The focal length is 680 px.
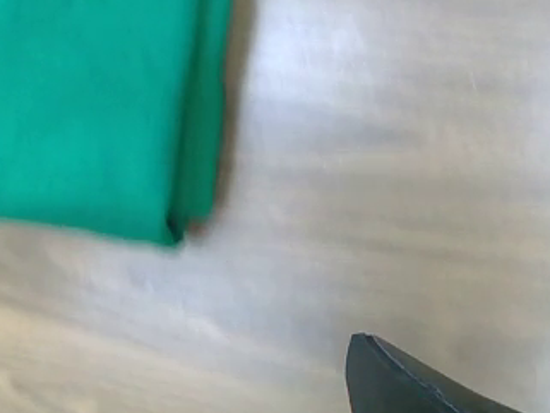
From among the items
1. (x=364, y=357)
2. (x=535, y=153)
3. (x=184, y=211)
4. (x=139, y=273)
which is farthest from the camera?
(x=139, y=273)

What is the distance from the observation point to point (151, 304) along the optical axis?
266mm

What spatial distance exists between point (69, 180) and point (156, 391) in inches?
3.73

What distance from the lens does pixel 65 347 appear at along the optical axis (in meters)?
0.282

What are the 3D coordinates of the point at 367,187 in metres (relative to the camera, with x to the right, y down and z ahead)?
(0.030, -0.006, 0.236)

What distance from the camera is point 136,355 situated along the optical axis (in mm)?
271

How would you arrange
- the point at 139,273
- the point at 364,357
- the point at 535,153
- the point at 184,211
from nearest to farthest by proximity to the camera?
1. the point at 364,357
2. the point at 535,153
3. the point at 184,211
4. the point at 139,273

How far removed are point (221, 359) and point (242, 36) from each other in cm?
12.0

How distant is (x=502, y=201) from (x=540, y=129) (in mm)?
24

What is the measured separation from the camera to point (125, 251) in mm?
267

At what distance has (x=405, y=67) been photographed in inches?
8.97

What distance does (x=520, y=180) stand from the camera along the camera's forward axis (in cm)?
22.2

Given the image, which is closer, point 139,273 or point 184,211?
point 184,211

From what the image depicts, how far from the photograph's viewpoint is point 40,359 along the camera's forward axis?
287 millimetres

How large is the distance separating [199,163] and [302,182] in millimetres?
36

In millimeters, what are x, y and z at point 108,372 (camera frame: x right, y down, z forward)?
(-70, 70, 276)

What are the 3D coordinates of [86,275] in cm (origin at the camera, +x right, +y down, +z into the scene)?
(-7.8, 2.8, 27.4)

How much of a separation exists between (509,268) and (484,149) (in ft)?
0.125

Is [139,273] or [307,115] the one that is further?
[139,273]

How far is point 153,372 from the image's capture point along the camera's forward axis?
0.885 ft

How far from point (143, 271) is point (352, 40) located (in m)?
0.116

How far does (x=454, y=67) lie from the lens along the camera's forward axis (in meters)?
0.224
